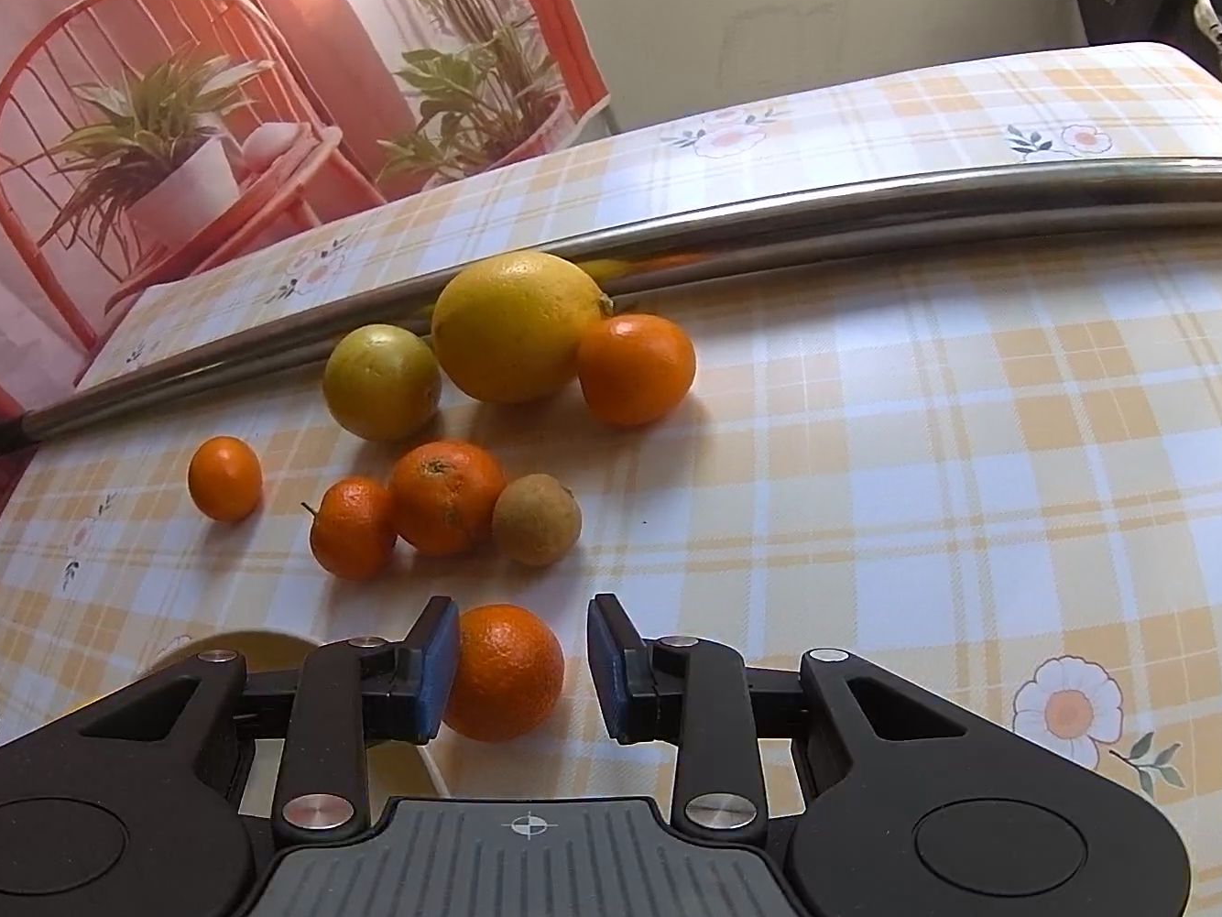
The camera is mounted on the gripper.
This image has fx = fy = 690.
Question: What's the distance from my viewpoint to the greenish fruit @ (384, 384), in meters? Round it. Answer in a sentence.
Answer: Looking through the camera, the greenish fruit @ (384, 384) is about 0.25 m away.

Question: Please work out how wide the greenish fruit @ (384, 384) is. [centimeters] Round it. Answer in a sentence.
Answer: To fit around the greenish fruit @ (384, 384), the fingers should spread 5 cm.

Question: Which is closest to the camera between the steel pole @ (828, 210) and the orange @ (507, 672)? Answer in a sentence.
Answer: Of the steel pole @ (828, 210) and the orange @ (507, 672), the one in front from the camera's view is the orange.

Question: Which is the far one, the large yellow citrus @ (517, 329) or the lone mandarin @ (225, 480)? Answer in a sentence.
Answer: Checking the large yellow citrus @ (517, 329) against the lone mandarin @ (225, 480), the farther from the camera turns out to be the lone mandarin.

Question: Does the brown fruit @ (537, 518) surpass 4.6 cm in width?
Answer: No.

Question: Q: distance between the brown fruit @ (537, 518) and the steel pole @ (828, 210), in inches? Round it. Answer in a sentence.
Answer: The distance of the brown fruit @ (537, 518) from the steel pole @ (828, 210) is about 6 in.

